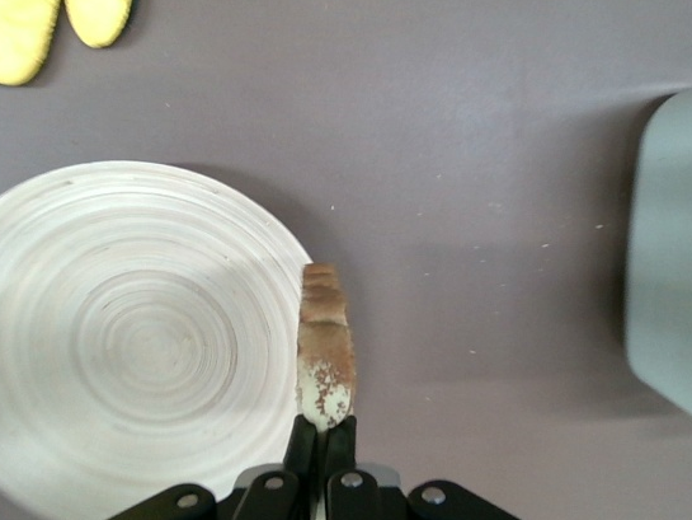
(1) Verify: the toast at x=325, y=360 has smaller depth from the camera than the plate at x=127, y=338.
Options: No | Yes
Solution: Yes
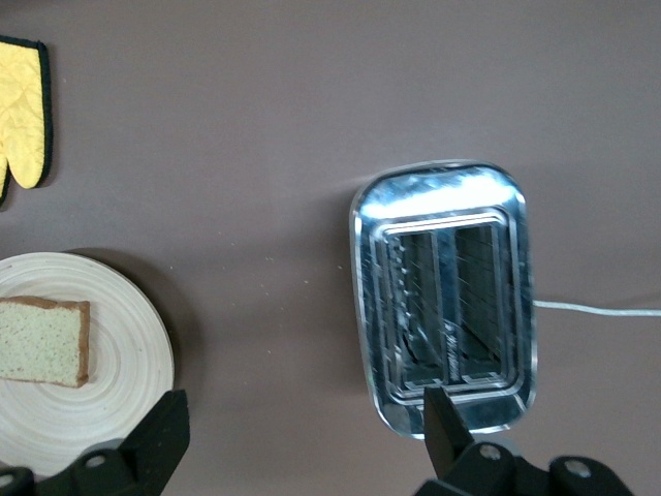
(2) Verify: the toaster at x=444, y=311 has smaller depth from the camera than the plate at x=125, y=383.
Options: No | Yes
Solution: Yes
